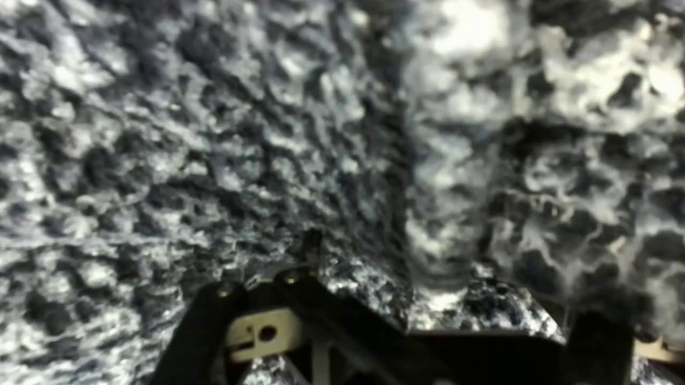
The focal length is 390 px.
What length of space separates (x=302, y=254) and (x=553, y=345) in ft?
0.255

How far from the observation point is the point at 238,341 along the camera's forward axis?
108 millimetres

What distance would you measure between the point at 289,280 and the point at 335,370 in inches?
1.10

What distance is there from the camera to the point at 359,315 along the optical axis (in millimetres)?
93

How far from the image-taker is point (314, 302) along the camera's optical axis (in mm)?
102

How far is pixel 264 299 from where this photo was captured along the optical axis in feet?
0.376

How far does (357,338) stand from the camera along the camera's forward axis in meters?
0.085

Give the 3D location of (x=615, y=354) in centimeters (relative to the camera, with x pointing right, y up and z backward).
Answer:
(5.5, -3.3, -7.9)

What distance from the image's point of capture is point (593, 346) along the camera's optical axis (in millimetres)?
82

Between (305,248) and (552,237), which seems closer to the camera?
(552,237)

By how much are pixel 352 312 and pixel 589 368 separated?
0.159 feet

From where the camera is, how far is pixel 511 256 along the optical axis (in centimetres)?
9.2

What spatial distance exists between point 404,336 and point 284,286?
0.041m

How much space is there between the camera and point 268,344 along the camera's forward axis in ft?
0.379

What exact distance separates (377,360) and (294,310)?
0.110 feet

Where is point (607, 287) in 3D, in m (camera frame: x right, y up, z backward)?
(0.055, -0.020, -0.083)

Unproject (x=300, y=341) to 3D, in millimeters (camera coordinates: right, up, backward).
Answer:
(-13, -44, -118)

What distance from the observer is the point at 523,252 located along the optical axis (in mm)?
90

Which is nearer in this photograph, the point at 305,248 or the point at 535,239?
the point at 535,239
